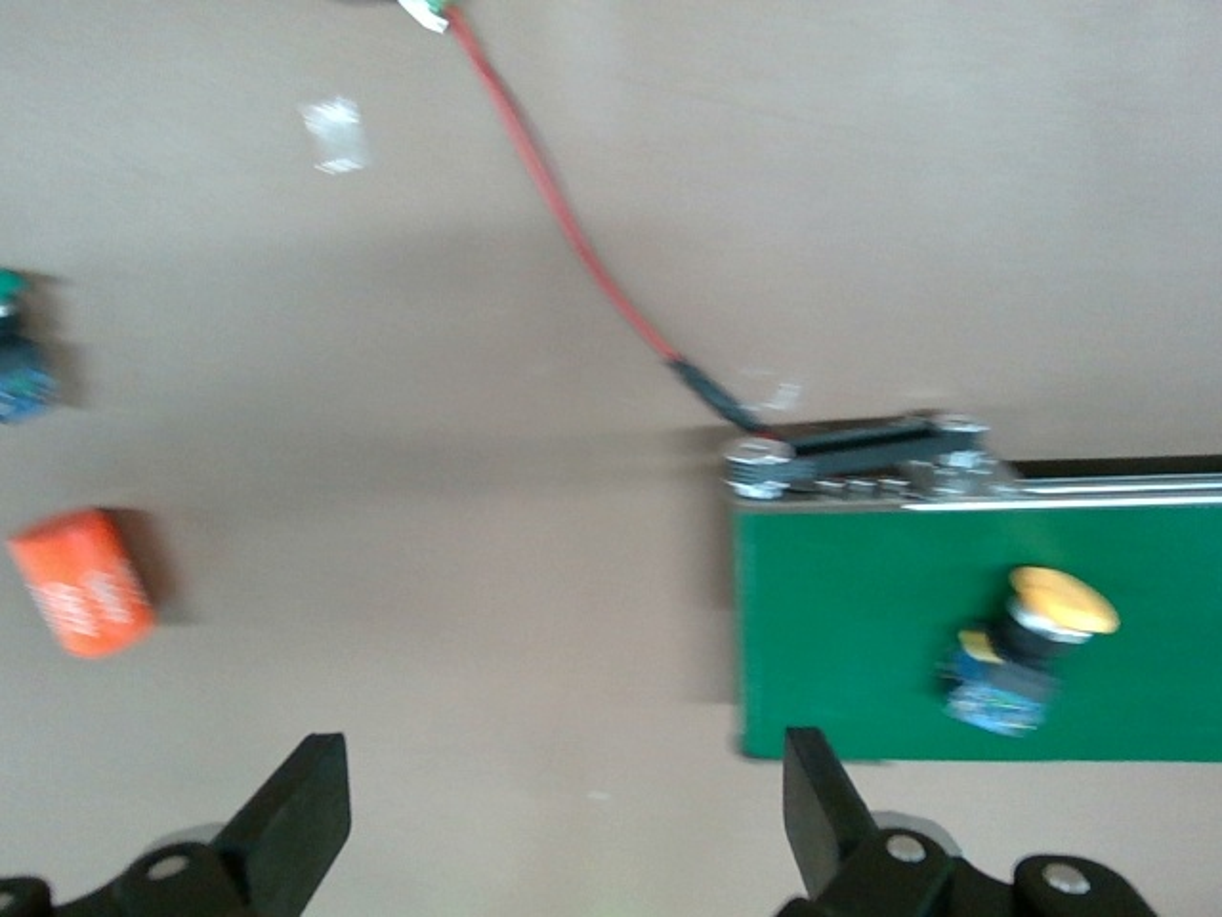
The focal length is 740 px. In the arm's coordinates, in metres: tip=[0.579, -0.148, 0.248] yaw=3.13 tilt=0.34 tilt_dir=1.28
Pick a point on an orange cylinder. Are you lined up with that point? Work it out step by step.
Orange cylinder: at (73, 564)
Spot straight below the gripper: (643, 389)
Error right in the picture ~ -0.334 m
Error up in the picture ~ -0.100 m
Picture right, in the arm's axes = (cos(yaw), sin(yaw)) = (cos(3.13), sin(3.13)) = (-1.000, 0.012)
Picture up, in the arm's axes = (-sin(yaw), cos(yaw)) = (-0.012, -1.000)
Move = error right * picture right + error up * picture up = -0.334 * (-1.000, 0.012) + (-0.100) * (-0.012, -1.000) = (0.335, 0.096) m
New position = tip + move = (0.579, -0.148) + (0.335, 0.096) = (0.914, -0.052) m
Length of the move = sqrt(0.335**2 + 0.096**2) = 0.348 m
Lined up (within 0.02 m)? 0.348 >= 0.02, so no
